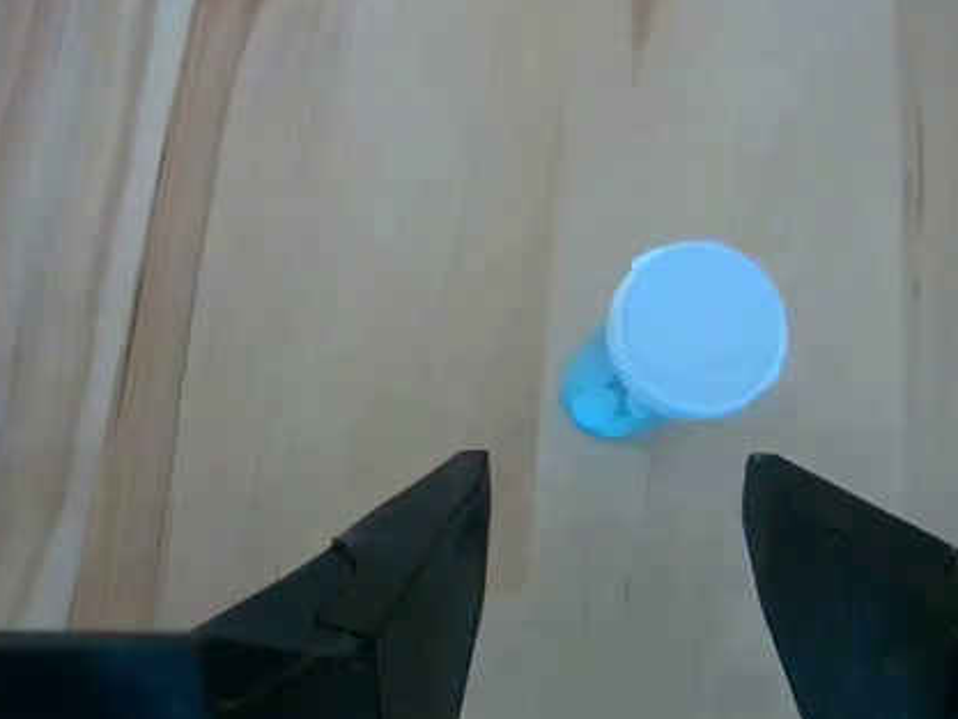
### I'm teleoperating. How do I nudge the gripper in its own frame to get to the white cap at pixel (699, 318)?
10 mm to the right, 24 mm up, 9 mm forward.

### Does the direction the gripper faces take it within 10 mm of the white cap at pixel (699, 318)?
No.

